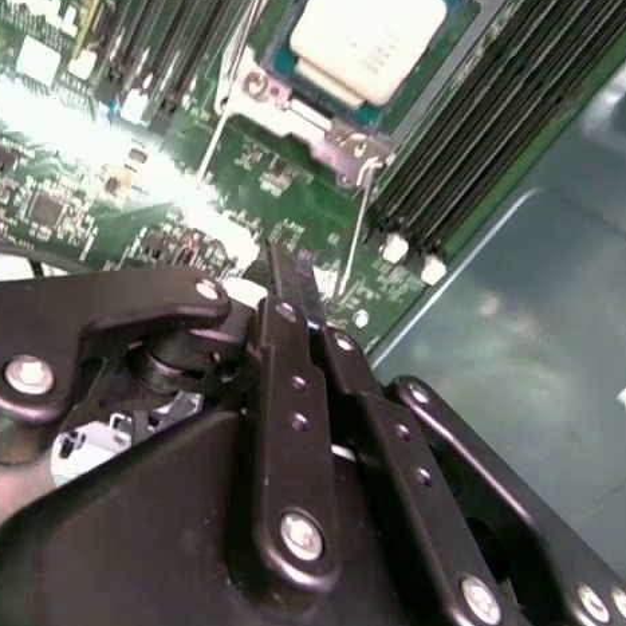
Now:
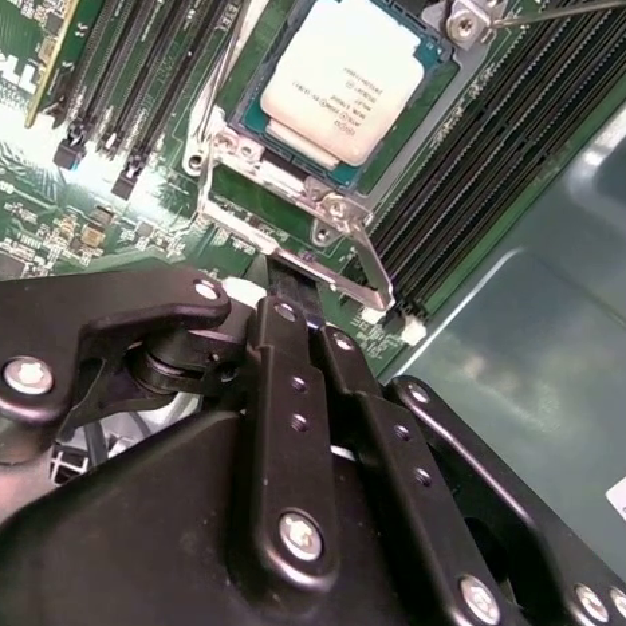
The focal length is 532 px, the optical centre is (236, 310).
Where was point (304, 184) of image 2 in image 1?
[330, 124]
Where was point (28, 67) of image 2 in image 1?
[71, 9]
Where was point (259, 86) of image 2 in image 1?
[289, 26]
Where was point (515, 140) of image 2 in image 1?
[534, 79]
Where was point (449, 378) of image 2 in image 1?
[466, 319]
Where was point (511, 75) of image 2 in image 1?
[530, 15]
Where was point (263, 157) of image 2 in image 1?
[291, 97]
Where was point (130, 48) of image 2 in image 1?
out of view
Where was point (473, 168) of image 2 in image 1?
[493, 108]
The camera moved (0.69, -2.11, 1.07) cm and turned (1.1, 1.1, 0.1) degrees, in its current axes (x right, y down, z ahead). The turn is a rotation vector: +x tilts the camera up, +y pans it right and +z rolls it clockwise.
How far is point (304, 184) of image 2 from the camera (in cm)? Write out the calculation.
Match in image 1: (330, 124)
Lens distortion: small
Without the rotation = (330, 124) rotated by (-1.1, -1.1, -0.1) degrees = (319, 136)
Parallax in y = 136 - 184 = -48 px
Pixels from centre = 136 - 310 = -174 px
Depth = (focal length * move down - pixels from centre * move ahead) / parallax = (532 * (-2.11) - (-174) * 1.07) / (-48) = (-1122.52 - (-186.18)) / (-48) = -936.34 / (-48) = 19.5 cm
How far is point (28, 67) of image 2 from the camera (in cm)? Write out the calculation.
Match in image 1: (71, 9)
Lens distortion: small
Without the rotation = (71, 9) rotated by (-1.1, -1.1, -0.1) degrees = (61, 21)
Parallax in y = 21 - 67 = -46 px
Pixels from centre = 21 - 310 = -289 px
Depth = (focal length * move down - pixels from centre * move ahead) / parallax = (532 * (-2.11) - (-289) * 1.07) / (-46) = (-1122.52 - (-309.23)) / (-46) = -813.29 / (-46) = 17.7 cm
